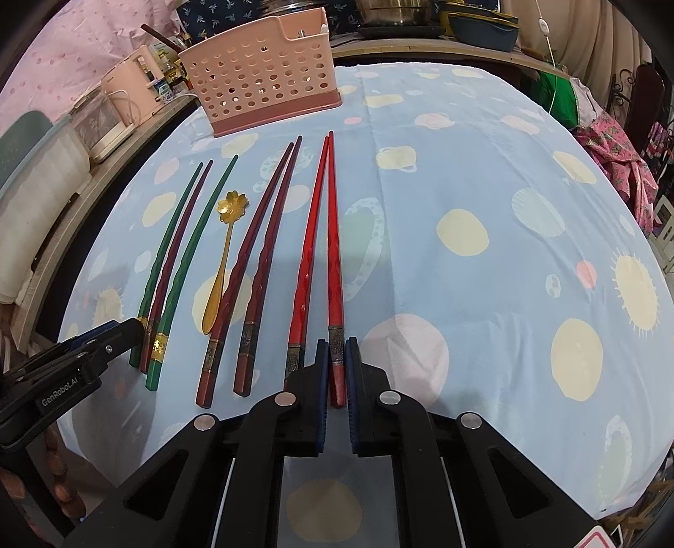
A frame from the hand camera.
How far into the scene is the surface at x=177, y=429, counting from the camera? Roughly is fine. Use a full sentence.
In this image, the depth of the surface at x=177, y=429 is roughly 11 centimetres.
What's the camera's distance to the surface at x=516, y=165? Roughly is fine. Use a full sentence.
From where the picture was taken, the surface at x=516, y=165 is about 17 centimetres away.
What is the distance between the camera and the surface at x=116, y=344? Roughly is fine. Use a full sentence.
The distance from the camera to the surface at x=116, y=344 is 12 centimetres.
